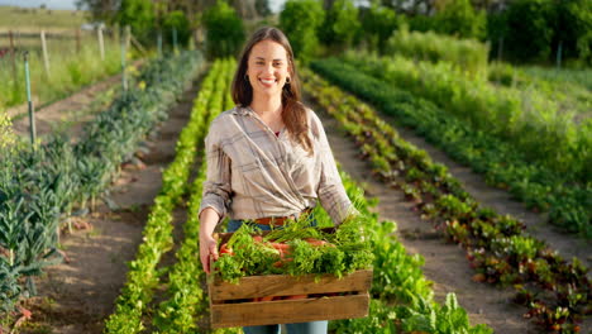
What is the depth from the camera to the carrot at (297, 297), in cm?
183.9
